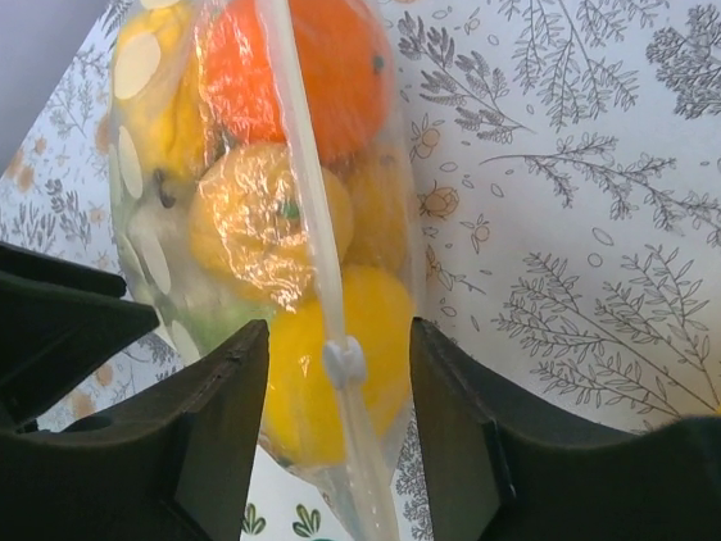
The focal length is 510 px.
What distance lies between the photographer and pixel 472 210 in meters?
0.268

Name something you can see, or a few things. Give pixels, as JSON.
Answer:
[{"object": "zip strip", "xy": [298, 171]}]

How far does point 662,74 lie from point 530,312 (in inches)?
4.88

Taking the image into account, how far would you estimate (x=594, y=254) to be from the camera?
23.7cm

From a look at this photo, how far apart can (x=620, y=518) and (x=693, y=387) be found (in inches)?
8.15

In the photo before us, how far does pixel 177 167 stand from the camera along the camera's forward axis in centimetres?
18.9

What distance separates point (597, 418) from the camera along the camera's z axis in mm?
228

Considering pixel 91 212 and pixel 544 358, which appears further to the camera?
pixel 91 212

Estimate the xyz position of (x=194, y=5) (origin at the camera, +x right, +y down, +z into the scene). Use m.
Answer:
(-0.065, -0.103, 0.192)

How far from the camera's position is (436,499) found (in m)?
0.108

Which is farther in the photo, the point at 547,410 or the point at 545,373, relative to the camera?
the point at 545,373

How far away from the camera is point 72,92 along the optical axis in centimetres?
48.1

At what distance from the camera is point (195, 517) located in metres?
0.076

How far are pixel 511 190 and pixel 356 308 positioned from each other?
12.7 cm

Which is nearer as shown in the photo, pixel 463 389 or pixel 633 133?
pixel 463 389

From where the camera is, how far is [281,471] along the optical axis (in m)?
0.295

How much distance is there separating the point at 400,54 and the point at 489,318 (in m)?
0.165

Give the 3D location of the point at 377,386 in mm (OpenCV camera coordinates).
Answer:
(6, 41, 180)
